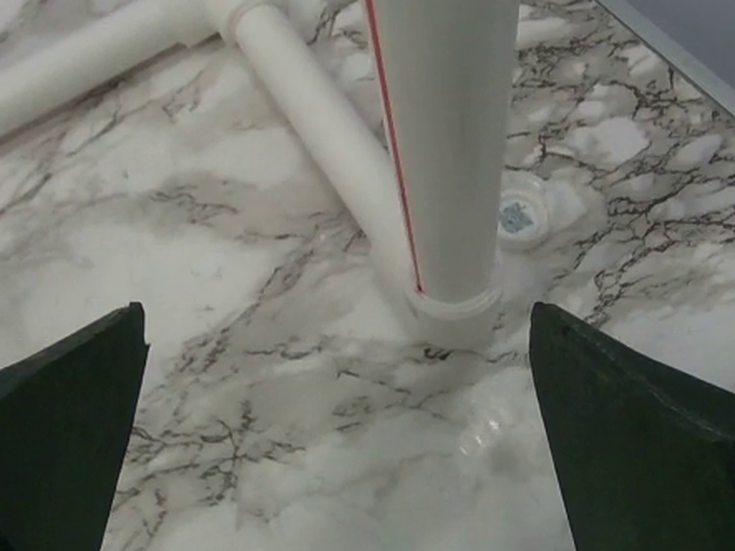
[request] For this image, determine the depth of the whitish cap at [521, 218].
[reply] about 25.8 centimetres
[request] Please report the distance between the lens and the spot at pixel [261, 145].
[reply] about 28.9 centimetres
[request] In this picture, how far from the camera is the spot at pixel [196, 473]?
[reply] about 23.9 centimetres
[request] How far into the scene is the spot at pixel [42, 370], counting from the camera?
[reply] about 10.6 centimetres
[request] Is the spot at pixel [83, 536] set back farther from the camera than the spot at pixel [545, 221]?
[reply] no
[request] Between the spot at pixel [428, 87] and the spot at pixel [163, 93], which is at greater depth?
[reply] the spot at pixel [163, 93]
